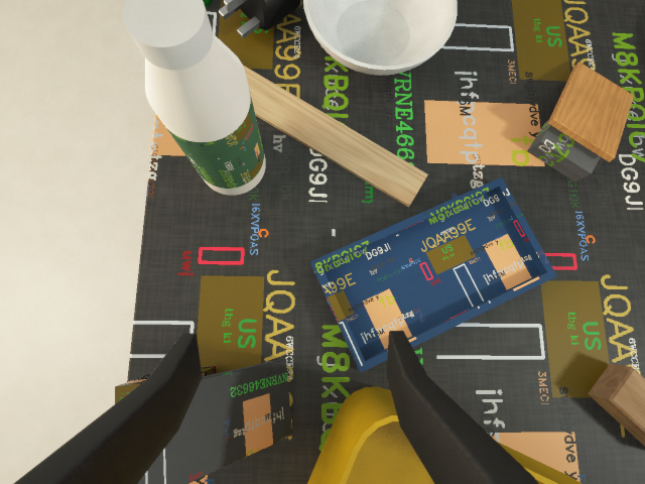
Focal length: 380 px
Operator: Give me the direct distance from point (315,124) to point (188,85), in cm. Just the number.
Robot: 13.9
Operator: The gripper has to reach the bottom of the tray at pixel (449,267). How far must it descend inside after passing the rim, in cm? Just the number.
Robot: 0.8
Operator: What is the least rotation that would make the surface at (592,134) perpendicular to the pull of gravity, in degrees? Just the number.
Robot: 16
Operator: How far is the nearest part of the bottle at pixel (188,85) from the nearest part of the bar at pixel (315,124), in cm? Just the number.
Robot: 1.7
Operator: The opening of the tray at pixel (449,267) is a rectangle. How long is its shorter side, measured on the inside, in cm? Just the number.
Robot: 6.9
